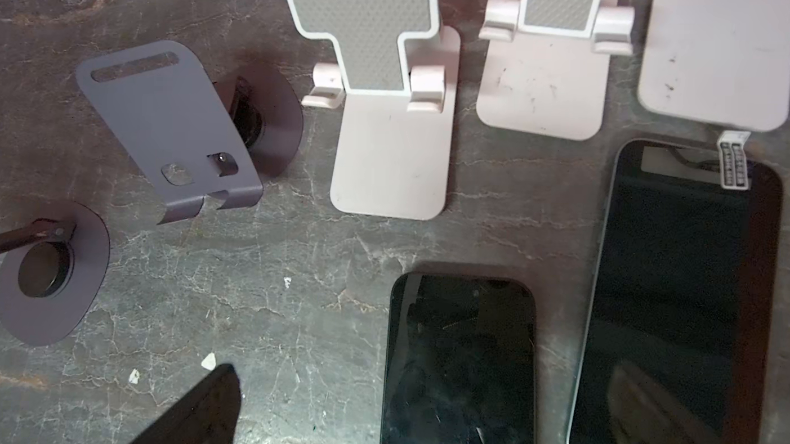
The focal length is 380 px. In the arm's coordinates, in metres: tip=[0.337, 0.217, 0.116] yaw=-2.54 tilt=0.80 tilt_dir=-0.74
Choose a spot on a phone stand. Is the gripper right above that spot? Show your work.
Phone stand: at (77, 252)
Where the gripper would land: (459, 344)
Offset right in the image: about -0.247 m
Offset up in the image: about 0.047 m
Image right, in the arm's axes = (cos(yaw), sin(yaw)) = (cos(-2.54), sin(-2.54)) = (-0.824, -0.566)
Image up, in the arm's axes = (-sin(yaw), cos(yaw)) = (0.566, -0.824)
Move = offset right * image right + offset up * image up = -0.247 * (-0.824, -0.566) + 0.047 * (0.566, -0.824) = (0.230, 0.101) m
New position = tip + move = (0.337, 0.217) + (0.230, 0.101) = (0.567, 0.318) m
Length of the move = sqrt(0.230^2 + 0.101^2) = 0.251 m
Lined up (within 0.02 m)? 0.251 >= 0.02, so no
